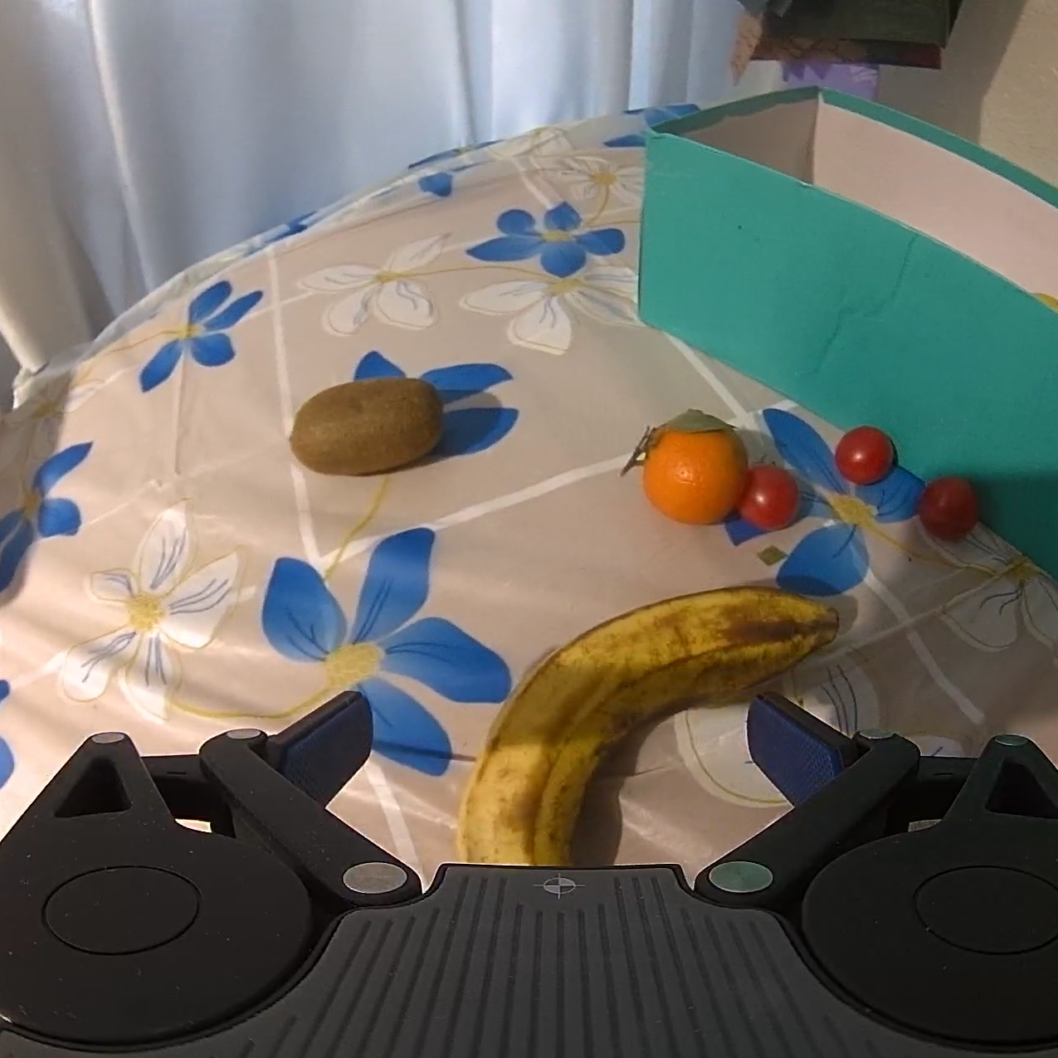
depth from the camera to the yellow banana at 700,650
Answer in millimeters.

181 millimeters.

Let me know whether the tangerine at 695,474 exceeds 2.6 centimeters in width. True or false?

True.

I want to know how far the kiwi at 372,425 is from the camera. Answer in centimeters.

24.0 centimeters.

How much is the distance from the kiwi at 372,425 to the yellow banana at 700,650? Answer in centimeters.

15.3 centimeters.

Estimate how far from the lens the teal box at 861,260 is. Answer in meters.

0.202 meters.

